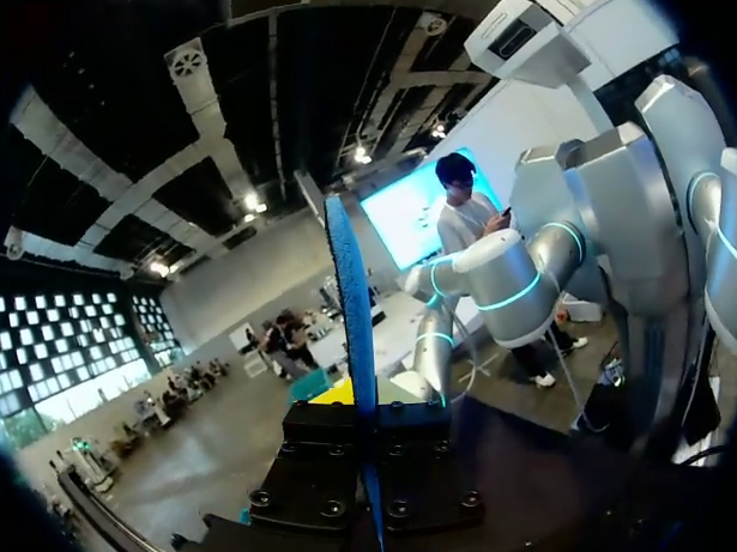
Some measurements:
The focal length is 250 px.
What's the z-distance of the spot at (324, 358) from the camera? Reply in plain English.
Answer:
Looking through the camera, the spot at (324, 358) is about 3.99 metres away.
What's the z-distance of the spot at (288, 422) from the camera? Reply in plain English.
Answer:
Looking through the camera, the spot at (288, 422) is about 0.07 metres away.
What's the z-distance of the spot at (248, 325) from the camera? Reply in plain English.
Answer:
Looking through the camera, the spot at (248, 325) is about 6.76 metres away.
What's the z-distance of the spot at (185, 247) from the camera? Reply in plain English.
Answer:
Looking through the camera, the spot at (185, 247) is about 6.38 metres away.
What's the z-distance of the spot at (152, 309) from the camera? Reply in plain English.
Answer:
Looking through the camera, the spot at (152, 309) is about 6.27 metres away.
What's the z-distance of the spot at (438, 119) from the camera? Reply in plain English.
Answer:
Looking through the camera, the spot at (438, 119) is about 6.47 metres away.
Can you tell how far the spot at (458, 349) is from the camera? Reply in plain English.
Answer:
Along the camera's viewing axis, the spot at (458, 349) is 2.69 metres out.
